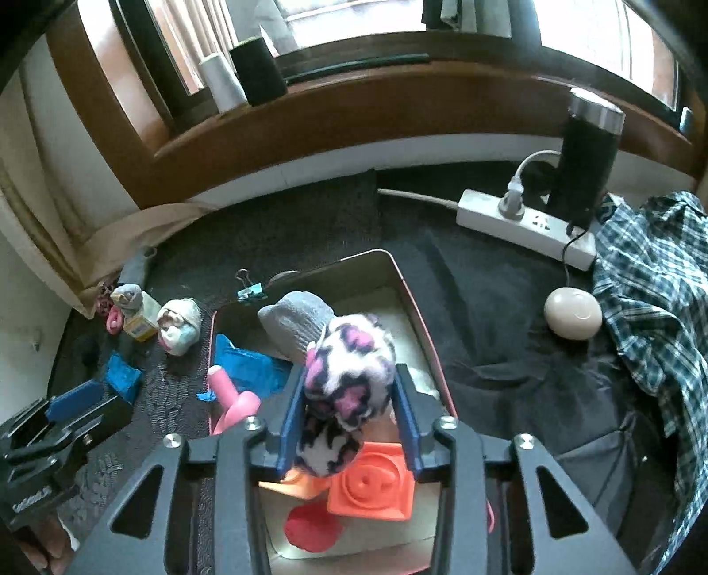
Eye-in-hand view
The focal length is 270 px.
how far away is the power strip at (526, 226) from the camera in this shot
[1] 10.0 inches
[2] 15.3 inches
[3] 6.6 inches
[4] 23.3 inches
1
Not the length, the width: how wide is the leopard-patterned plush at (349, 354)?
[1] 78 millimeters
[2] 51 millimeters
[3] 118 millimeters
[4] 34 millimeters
4
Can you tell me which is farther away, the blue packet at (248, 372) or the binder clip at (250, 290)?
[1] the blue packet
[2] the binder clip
2
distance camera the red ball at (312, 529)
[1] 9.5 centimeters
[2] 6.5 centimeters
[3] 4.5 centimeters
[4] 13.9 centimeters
4
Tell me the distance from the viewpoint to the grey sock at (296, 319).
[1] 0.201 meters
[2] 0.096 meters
1
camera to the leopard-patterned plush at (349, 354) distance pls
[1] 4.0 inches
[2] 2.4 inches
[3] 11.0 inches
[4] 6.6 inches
1
